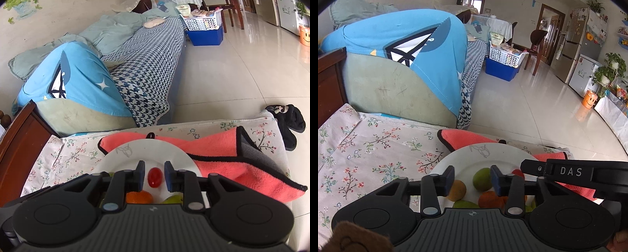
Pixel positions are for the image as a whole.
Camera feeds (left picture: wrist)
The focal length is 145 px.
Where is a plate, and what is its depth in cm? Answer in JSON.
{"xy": [146, 153], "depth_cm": 21.3}
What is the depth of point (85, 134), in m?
0.379
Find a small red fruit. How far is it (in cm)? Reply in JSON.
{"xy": [155, 177], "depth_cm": 18.4}
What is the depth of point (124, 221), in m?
0.047
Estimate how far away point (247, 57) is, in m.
0.889
